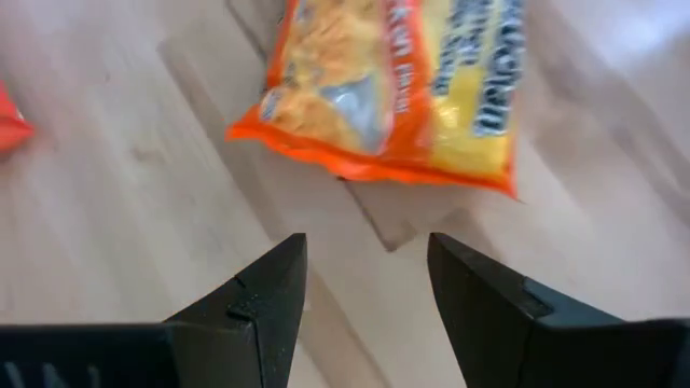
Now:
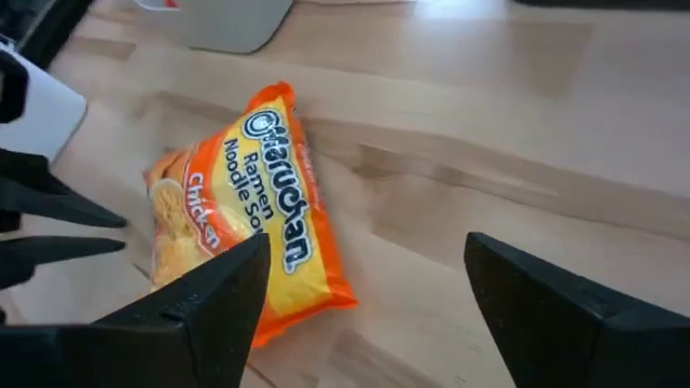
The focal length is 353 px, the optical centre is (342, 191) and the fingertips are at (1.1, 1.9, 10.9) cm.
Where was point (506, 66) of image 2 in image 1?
out of view
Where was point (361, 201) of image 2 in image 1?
[537, 106]
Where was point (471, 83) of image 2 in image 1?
out of view
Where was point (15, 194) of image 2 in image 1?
out of view
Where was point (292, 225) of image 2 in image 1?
[495, 91]
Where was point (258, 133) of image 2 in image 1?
out of view
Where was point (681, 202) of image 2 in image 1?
out of view
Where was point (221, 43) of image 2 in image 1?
out of view
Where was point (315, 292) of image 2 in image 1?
[486, 168]
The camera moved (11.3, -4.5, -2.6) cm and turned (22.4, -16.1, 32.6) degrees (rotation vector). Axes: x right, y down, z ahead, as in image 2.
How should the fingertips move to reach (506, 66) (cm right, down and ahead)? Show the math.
In image 1: out of view, so can't triangulate
Depth ≈ 17.8 cm
Right of the camera = (x - centre x) * depth / focal length = (506 - 342) * 17.8 / 353 = 8.3 cm
Down from the camera = (y - centre y) * depth / focal length = (66 - 191) * 17.8 / 353 = -6.3 cm
Offset = (right, down, depth) - fingertips = (8.3, -6.3, 17.8) - (1.1, 1.9, 10.9) = (7.2, -8.2, 6.9) cm
If I closed now, would that point be between the fingertips? no
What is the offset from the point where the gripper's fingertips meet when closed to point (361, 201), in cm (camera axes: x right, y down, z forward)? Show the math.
In image 1: (537, 106)
Lens distortion: small
Corrected for the turn = (537, 106) rotated by (-22.4, 16.1, -32.6) degrees = (612, 105)
Disparity in x = 612 - 361 = 251 px
Pixels from centre = 612 - 342 = 270 px
Depth = (focal length * move right - pixels from centre * move ahead) / disparity = (353 * 11.3 - 270 * (-2.6)) / 251 = (3988.9 - (-702)) / 251 = 4690.9 / 251 = 18.7 cm
Right of the camera = (x - centre x) * depth / focal length = (361 - 342) * 18.7 / 353 = 1.0 cm
Down from the camera = (y - centre y) * depth / focal length = (201 - 191) * 18.7 / 353 = 0.5 cm
Offset = (right, down, depth) - fingertips = (1.0, 0.5, 18.7) - (1.1, 1.9, 10.9) = (-0.1, -1.4, 7.8) cm
If I closed now, would that point be between the fingertips? no
